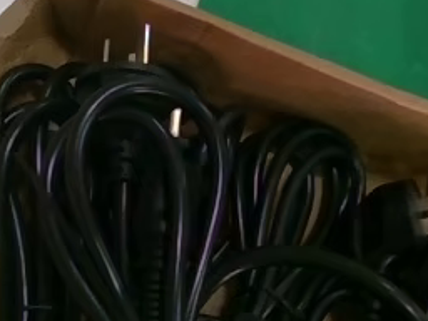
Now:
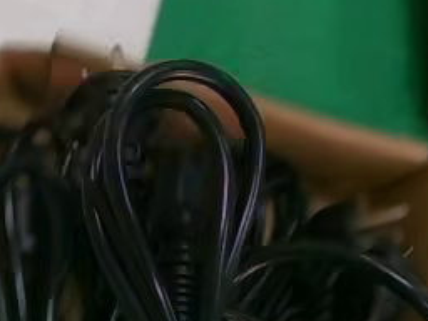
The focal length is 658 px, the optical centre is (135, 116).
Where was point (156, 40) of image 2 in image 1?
out of view
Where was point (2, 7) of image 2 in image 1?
out of view
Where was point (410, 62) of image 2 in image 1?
out of view
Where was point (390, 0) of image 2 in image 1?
out of view
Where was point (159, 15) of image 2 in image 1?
out of view
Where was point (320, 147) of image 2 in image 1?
[382, 118]
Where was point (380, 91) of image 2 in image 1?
out of view
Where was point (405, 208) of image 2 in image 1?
out of view
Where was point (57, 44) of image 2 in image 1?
out of view
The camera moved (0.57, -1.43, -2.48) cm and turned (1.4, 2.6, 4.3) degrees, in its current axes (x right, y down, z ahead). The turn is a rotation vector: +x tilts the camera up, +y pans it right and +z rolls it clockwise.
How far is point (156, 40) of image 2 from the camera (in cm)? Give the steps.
Same point in image 1: out of view, so can't triangulate
Depth ≈ 34.9 cm
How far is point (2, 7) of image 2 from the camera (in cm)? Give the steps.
Same point in image 1: out of view, so can't triangulate
Depth ≈ 33.7 cm
